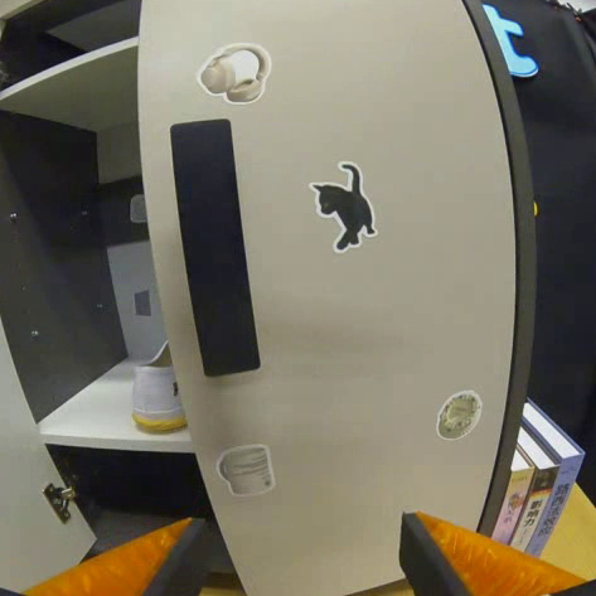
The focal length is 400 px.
I'm curious how wide the black handle at 199,140 is. I need it in mm. Format: JSON -> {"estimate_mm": 37}
How far off is the black handle at 199,140 from whoever took this picture? I need it in mm. Format: JSON -> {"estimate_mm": 206}
Estimate the true distance between the white shoe at 155,395 and the black handle at 199,140. I need it in mm. Format: JSON -> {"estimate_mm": 268}
